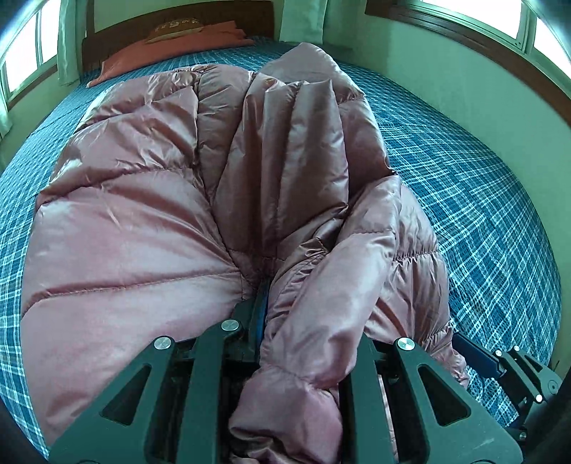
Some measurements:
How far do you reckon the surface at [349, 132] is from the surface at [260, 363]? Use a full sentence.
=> The distance of the surface at [349, 132] from the surface at [260, 363] is about 12.6cm.
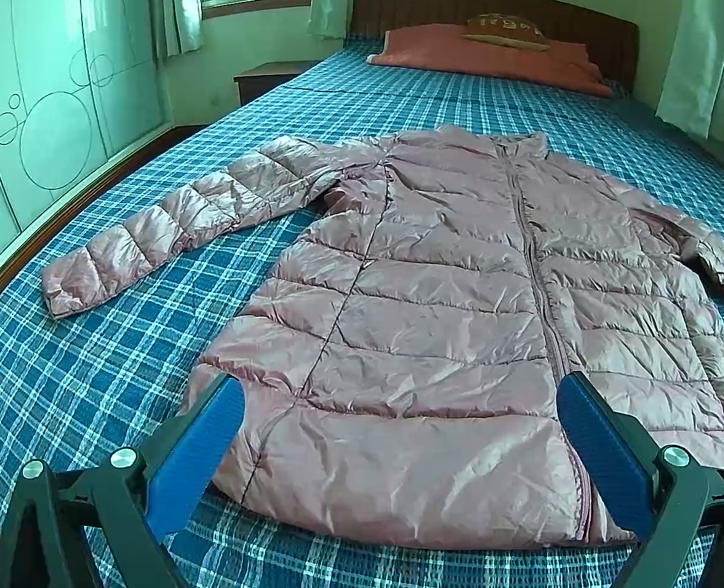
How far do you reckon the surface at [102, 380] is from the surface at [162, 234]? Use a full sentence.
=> The distance of the surface at [102, 380] from the surface at [162, 234] is about 20.6cm.
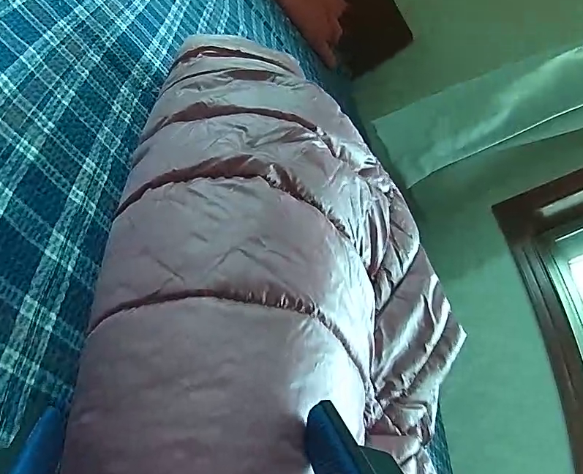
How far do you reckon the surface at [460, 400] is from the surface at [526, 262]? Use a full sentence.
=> The distance of the surface at [460, 400] from the surface at [526, 262] is about 39.0cm.
